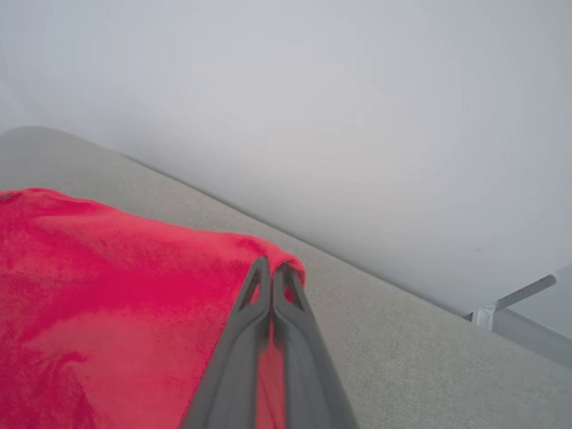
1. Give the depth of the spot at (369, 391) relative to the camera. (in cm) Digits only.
31.8
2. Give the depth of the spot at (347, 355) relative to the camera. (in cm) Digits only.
33.6
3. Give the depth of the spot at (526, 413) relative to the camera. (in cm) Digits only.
33.3
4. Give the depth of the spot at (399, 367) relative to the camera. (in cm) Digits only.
33.8
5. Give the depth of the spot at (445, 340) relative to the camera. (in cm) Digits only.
36.8
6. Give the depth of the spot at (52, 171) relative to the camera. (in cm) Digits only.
43.7
